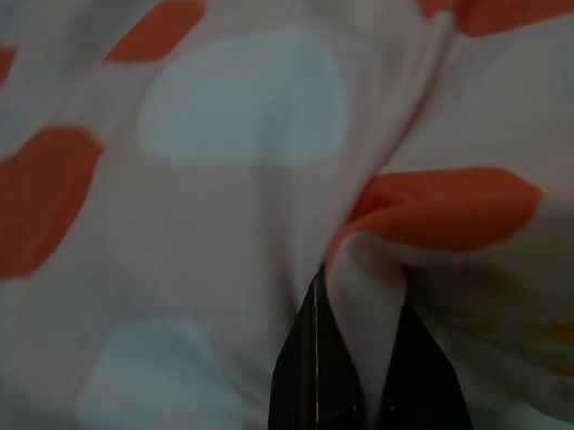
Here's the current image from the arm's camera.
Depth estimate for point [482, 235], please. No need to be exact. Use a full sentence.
Looking through the camera, point [482, 235] is about 7 cm away.
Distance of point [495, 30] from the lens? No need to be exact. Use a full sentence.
From where the picture was taken, point [495, 30] is about 9 cm away.
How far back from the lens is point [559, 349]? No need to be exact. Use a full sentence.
Point [559, 349] lies at roughly 8 cm from the camera.
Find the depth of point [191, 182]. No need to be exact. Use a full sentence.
Point [191, 182] is at a depth of 11 cm.
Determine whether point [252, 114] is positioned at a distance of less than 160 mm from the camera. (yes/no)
yes
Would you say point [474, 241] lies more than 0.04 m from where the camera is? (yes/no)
yes
